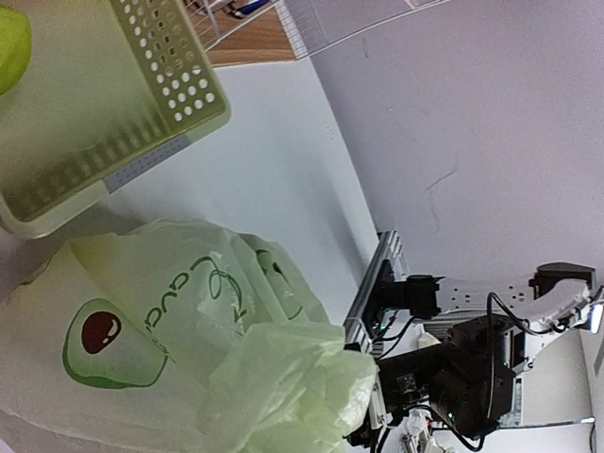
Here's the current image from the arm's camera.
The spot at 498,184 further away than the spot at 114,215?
Yes.
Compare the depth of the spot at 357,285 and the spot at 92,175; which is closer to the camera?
The spot at 92,175.
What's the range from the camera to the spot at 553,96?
45.7 cm.
